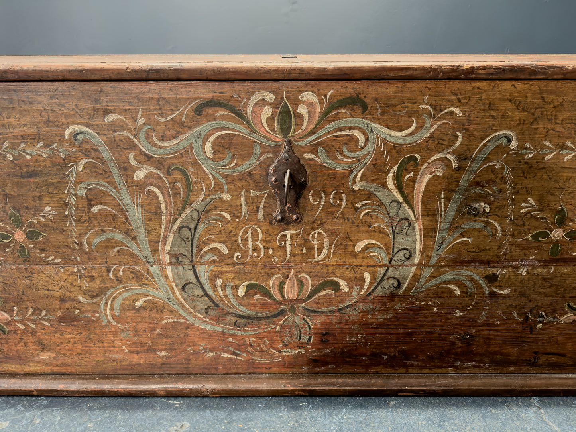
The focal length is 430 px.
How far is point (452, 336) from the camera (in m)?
0.720
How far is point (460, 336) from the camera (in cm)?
72.0
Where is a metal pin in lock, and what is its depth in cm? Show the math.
Location: (286, 188)
Edges: (286, 209), (288, 169)
Apparent span = √((288 − 286)² + (209 − 169)²) = 40 px
Physical span ≈ 6.0 cm
Distance = focal length × physical span ÷ apparent span = 430 × 6.0 ÷ 40 = 64.5 cm
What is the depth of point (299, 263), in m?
0.697
